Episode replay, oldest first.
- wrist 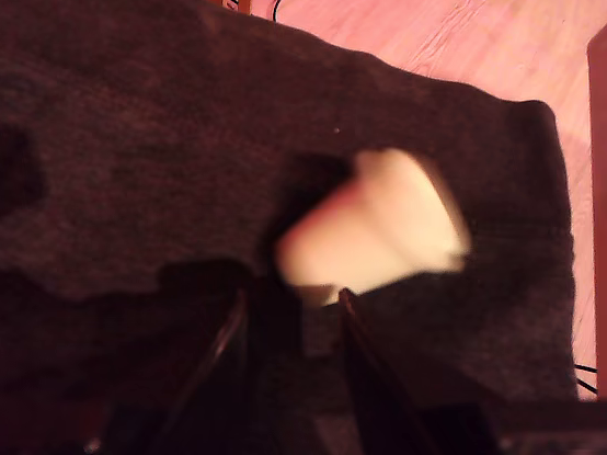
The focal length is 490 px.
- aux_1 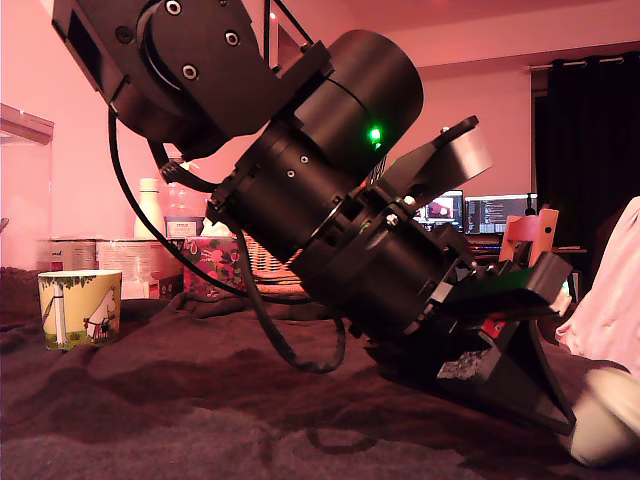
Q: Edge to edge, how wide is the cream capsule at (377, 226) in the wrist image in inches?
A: 1.5 in.
